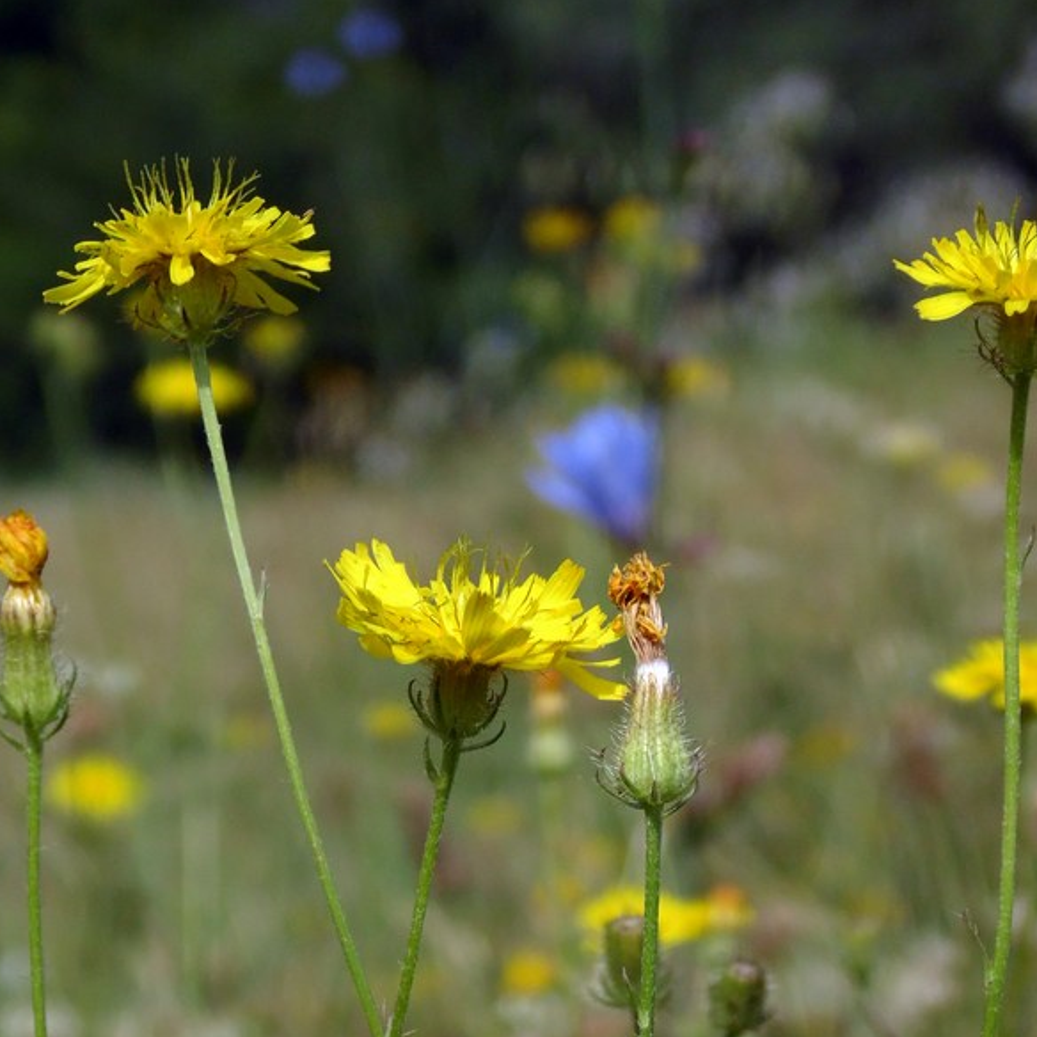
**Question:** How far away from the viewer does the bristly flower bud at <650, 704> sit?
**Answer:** 23.6 cm

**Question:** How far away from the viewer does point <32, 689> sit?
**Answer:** 24.2 cm

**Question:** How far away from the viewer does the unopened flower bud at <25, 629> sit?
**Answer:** 24.3 cm

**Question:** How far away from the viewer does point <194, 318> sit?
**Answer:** 24.4 cm

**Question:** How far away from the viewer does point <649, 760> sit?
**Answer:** 23.3 cm

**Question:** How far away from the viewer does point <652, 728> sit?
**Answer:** 23.4 cm

